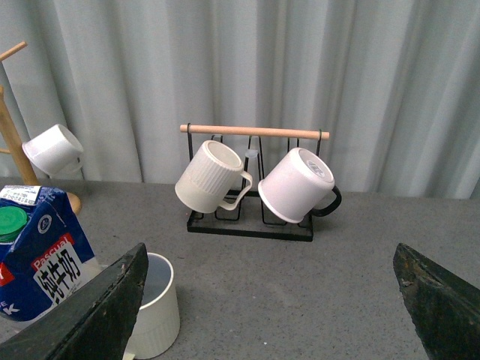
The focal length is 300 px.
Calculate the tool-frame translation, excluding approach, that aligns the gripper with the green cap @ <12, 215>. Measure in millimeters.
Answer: 169 mm left, then 54 mm down.
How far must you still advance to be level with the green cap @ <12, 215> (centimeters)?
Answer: 9.3 cm.
